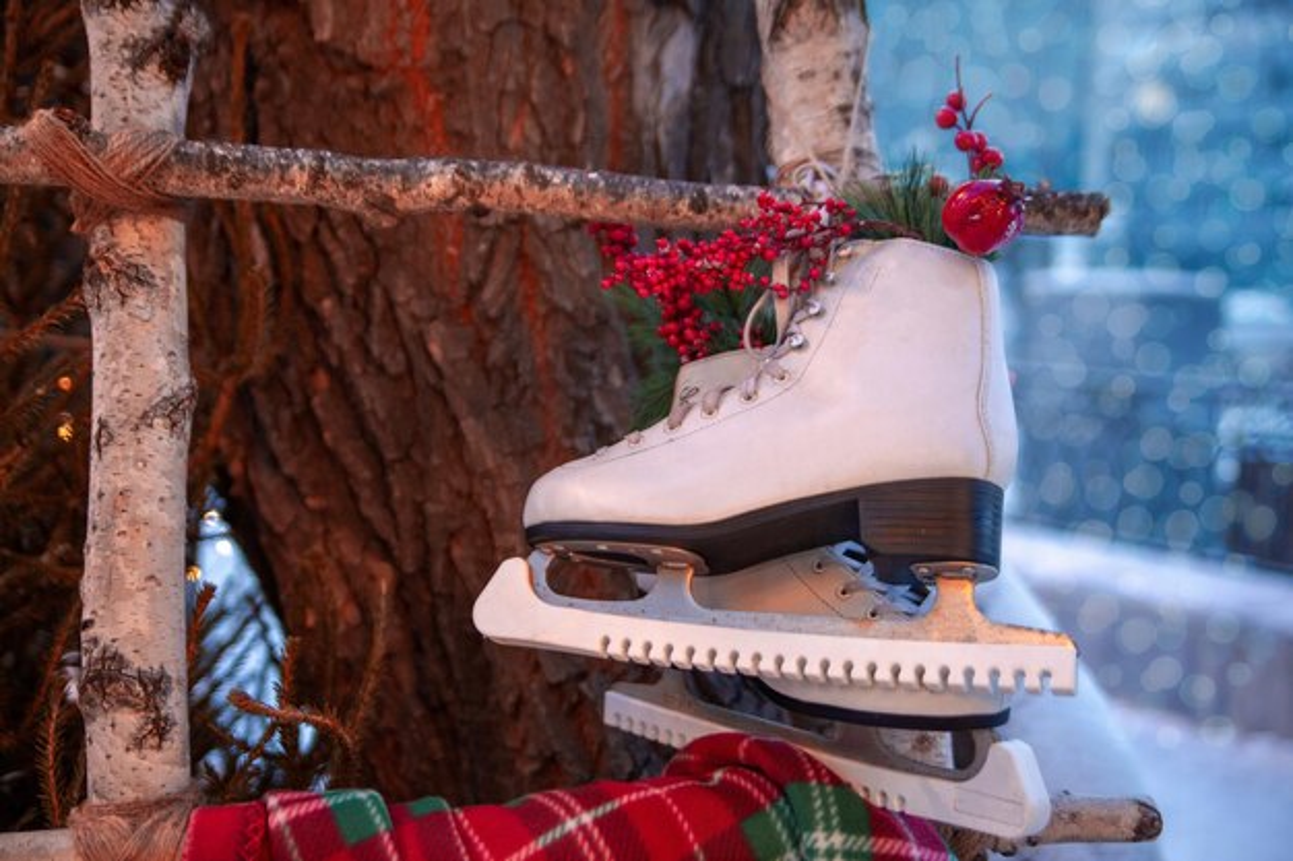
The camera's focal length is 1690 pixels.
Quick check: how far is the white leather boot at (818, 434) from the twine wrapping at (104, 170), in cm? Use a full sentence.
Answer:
Taking depth into account, the white leather boot at (818, 434) and the twine wrapping at (104, 170) are 41.0 cm apart.
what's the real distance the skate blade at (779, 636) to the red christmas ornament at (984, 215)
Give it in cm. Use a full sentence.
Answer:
The distance from the skate blade at (779, 636) to the red christmas ornament at (984, 215) is 24.8 cm.
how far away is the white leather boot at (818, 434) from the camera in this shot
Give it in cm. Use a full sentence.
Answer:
The distance between the lens and the white leather boot at (818, 434) is 90.3 cm.
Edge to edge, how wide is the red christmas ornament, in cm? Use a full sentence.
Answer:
Side to side, the width of the red christmas ornament is about 4.3 cm.
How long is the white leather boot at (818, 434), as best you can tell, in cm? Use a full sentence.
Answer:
At full length, the white leather boot at (818, 434) measures close to 27.1 cm.
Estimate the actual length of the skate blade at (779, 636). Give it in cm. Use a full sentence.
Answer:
The span of the skate blade at (779, 636) along its longest direction is 32.3 cm.
